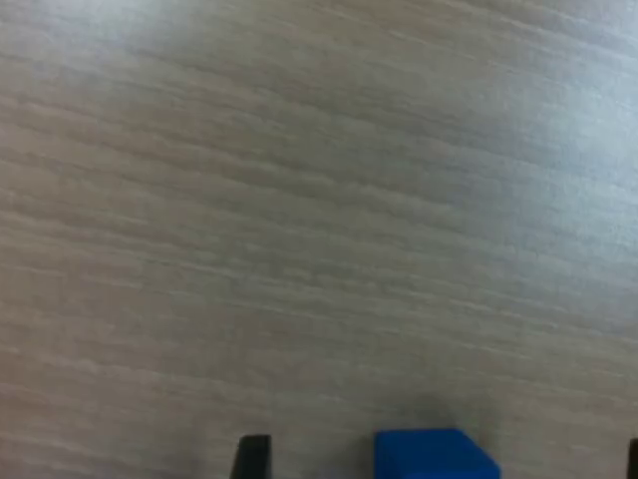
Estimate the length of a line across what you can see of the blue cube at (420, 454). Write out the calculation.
Real size ≈ 2.9 cm
Opposite edges: (375, 454), (484, 454)
Apparent size = 484 − 375 = 109 px
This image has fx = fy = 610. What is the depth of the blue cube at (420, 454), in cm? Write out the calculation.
Distance = focal length × real size ÷ apparent size = 610 × 2.9 ÷ 109 = 16.2 cm
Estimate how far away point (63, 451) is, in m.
0.159
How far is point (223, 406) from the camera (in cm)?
16.5
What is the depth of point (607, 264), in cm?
17.9
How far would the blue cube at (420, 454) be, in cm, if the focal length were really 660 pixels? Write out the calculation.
Distance = focal length × real size ÷ apparent size = 660 × 2.9 ÷ 109 = 17.6 cm
